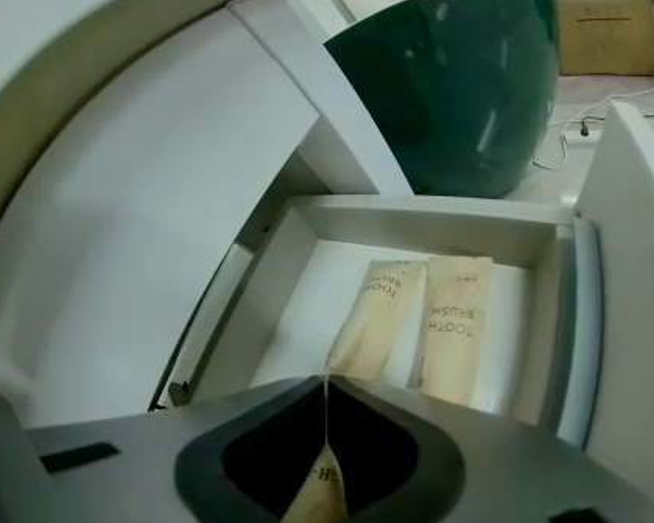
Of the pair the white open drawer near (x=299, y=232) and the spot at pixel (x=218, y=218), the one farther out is the white open drawer near (x=299, y=232).
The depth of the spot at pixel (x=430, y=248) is 7 inches.
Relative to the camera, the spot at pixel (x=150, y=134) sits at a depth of 3 inches.
